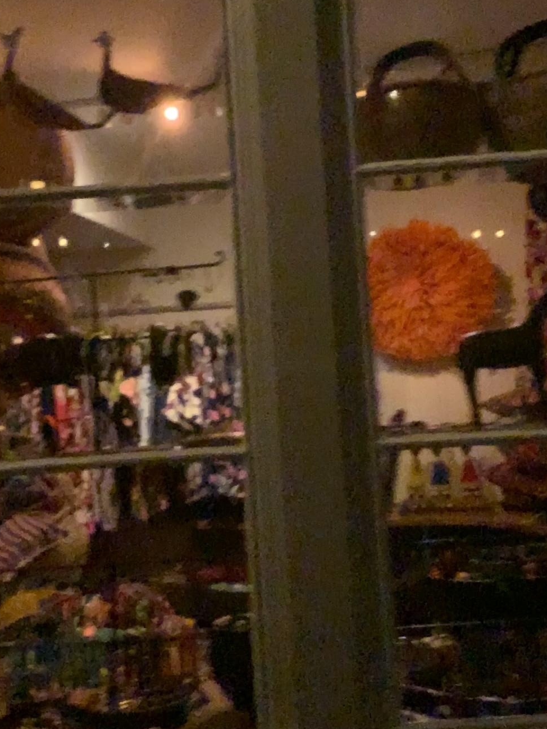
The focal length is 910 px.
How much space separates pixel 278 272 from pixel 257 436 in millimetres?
276

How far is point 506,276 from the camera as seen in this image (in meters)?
4.10

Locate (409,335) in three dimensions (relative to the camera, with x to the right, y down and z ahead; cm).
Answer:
(66, -14, 440)

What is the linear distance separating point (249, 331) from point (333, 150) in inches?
13.3

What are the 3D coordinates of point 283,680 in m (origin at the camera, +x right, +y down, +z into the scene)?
(0.02, 0.52, 1.51)

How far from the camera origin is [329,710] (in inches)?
59.2

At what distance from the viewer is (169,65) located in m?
3.00

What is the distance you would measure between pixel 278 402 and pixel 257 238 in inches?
10.9

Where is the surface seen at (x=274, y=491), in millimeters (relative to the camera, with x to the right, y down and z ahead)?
(2, 209, 1508)

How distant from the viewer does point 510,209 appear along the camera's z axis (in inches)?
154

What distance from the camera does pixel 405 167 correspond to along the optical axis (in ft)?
5.19

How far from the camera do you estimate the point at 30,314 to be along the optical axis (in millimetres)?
2259

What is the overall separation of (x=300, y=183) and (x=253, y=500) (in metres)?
0.53

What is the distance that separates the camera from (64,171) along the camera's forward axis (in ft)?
8.71

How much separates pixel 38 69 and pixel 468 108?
1816 millimetres

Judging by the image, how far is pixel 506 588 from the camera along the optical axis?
6.50 feet

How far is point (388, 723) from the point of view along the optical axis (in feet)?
5.02
